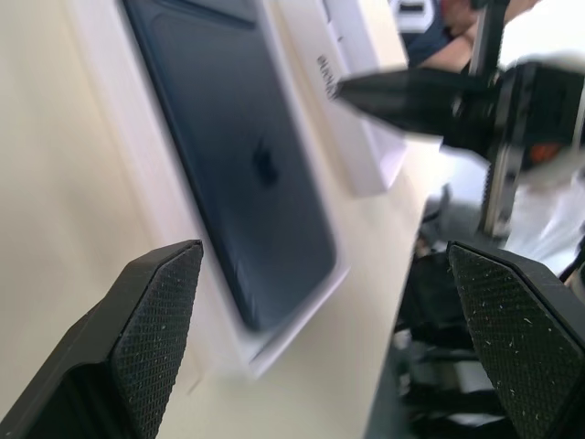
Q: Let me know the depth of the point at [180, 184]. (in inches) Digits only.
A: 4.6
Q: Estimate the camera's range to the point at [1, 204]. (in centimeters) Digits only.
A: 9.2
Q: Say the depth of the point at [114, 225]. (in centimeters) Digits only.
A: 11.5
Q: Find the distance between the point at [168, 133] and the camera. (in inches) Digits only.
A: 4.6
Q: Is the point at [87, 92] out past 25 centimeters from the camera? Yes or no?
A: No
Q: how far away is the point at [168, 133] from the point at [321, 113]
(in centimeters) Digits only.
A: 17.0
